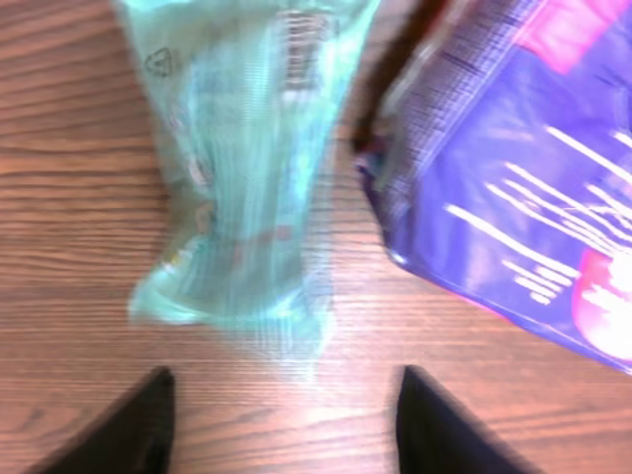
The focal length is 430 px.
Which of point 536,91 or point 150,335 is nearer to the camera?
point 536,91

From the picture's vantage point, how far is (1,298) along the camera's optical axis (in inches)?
8.06

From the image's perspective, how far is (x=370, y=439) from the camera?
0.26m

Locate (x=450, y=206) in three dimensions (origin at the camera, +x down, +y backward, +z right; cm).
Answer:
(-0.8, -11.8, 3.6)

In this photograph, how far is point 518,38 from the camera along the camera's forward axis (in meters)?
0.10

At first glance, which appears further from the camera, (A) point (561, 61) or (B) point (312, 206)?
(B) point (312, 206)

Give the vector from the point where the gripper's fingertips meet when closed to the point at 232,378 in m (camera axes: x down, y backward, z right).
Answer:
(0.045, -0.141, -0.038)

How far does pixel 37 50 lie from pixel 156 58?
5.8 cm

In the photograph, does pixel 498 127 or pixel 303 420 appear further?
pixel 303 420

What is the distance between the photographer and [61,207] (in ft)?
0.59

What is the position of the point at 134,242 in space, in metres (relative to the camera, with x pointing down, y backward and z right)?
(0.003, -0.191, -0.084)

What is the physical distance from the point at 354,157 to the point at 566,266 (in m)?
0.08

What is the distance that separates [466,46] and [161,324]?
184 mm

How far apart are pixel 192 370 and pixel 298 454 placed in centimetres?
9.4

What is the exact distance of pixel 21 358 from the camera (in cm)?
22.6

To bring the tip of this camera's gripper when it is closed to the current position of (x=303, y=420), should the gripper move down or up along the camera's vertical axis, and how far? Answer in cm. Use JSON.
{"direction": "down", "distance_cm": 7.6}

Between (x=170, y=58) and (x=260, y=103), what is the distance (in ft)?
0.10

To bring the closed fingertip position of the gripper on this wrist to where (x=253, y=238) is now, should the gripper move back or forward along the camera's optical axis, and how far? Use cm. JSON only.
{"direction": "forward", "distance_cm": 6.4}

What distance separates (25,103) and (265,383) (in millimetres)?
179

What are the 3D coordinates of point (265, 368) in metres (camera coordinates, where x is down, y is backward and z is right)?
(0.072, -0.232, -0.028)

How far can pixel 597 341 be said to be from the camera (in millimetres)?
148

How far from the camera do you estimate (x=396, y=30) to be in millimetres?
152

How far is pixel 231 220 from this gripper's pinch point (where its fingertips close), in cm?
7.5

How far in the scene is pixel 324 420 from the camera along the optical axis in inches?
10.02

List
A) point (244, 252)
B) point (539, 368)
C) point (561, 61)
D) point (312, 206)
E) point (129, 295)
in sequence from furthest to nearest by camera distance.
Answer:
point (539, 368) > point (129, 295) > point (312, 206) > point (244, 252) > point (561, 61)

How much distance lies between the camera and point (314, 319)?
0.706 feet

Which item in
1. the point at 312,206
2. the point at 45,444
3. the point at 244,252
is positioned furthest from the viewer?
the point at 45,444
